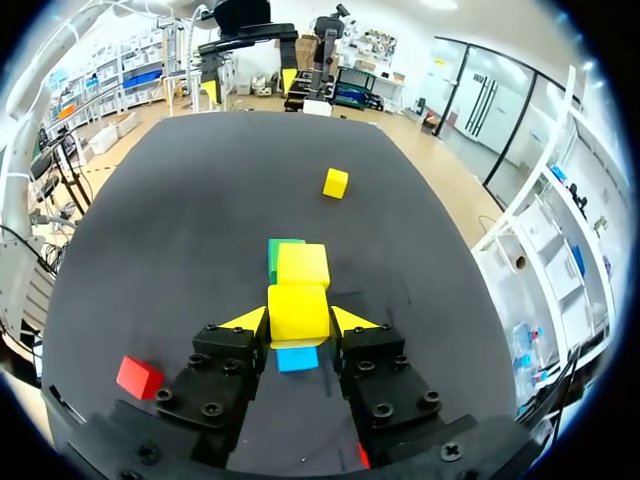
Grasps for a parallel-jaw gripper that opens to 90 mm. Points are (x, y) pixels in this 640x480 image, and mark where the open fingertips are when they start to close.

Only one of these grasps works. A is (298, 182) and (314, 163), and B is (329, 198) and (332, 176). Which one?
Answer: B

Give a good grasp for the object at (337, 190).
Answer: [[318, 183], [350, 192]]

